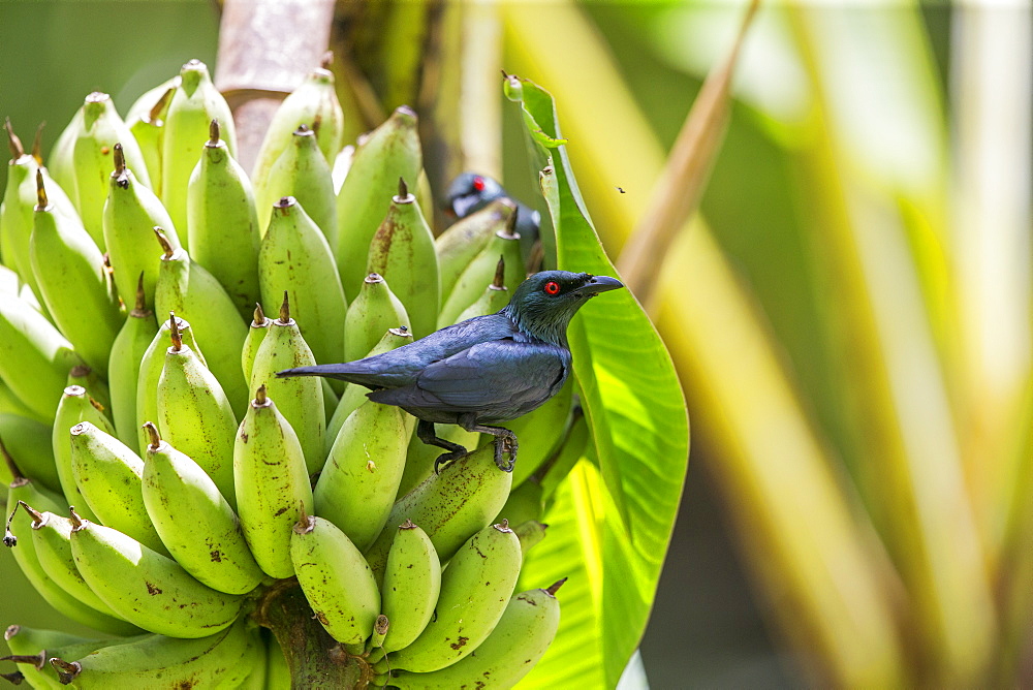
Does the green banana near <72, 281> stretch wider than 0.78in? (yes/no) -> Yes.
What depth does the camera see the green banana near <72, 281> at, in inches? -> Looks like 29.0in.
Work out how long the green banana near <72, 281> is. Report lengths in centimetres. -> Around 12.3cm, longest side.
